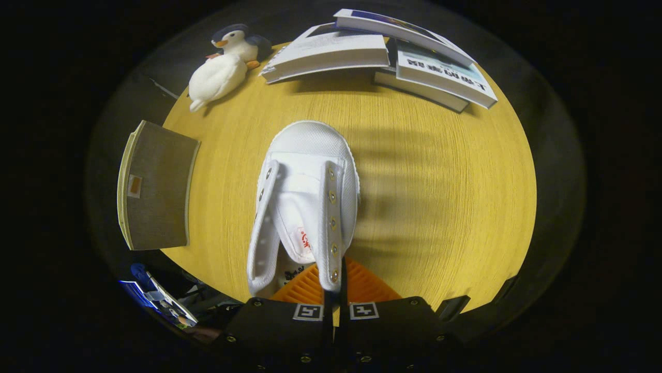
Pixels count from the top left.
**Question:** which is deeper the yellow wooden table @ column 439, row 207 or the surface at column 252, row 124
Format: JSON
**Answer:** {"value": "surface at column 252, row 124"}

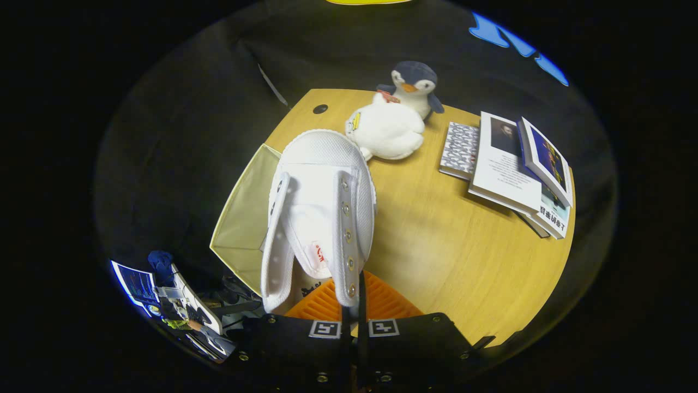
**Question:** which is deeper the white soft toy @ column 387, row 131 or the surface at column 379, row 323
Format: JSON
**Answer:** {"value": "white soft toy @ column 387, row 131"}

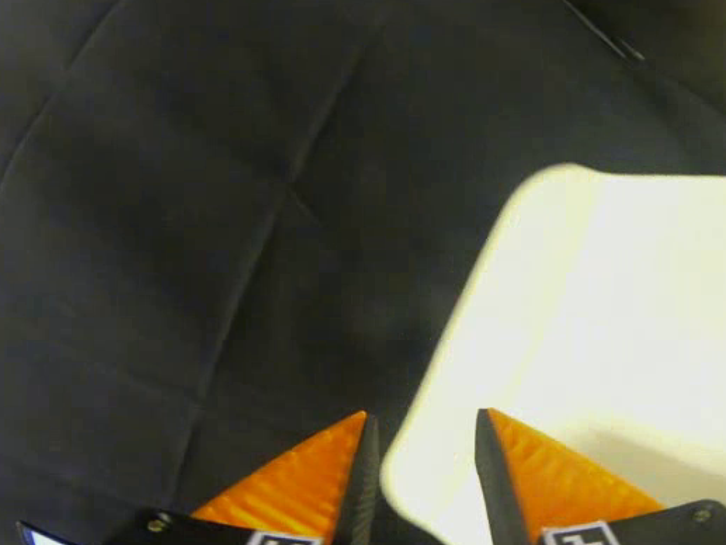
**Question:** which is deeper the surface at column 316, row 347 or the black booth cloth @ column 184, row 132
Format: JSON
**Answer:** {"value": "surface at column 316, row 347"}

